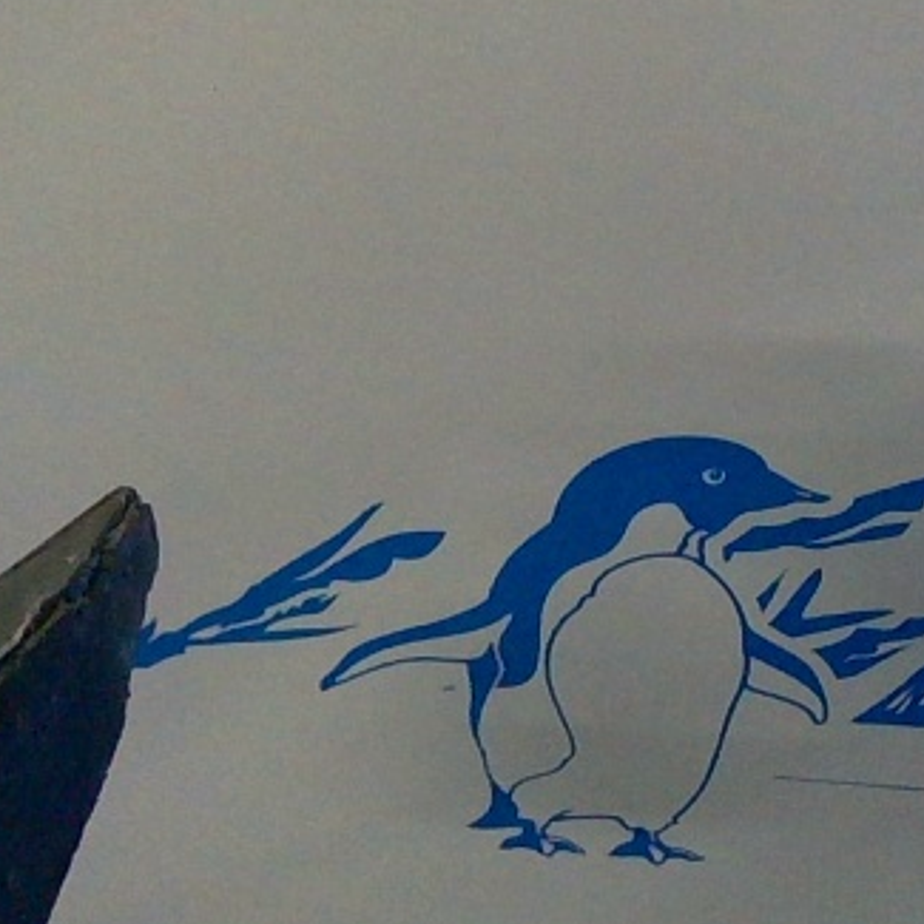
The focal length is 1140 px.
Ignoring left-right and up-down, how far ahead of the fingers along the gripper's pointing direction is the blue penguin at (564, 655) in mm? Reply in plain English.
The forward offset of the blue penguin at (564, 655) from the gripper's fingertips along the gripper's axis is 91 mm.
For the blue penguin at (564, 655), give the up-or-down offset from the gripper's boresight in the wrist image. Use mm. Reply in plain English.
To line the gripper up with the blue penguin at (564, 655) in its own frame, it must move 114 mm down.
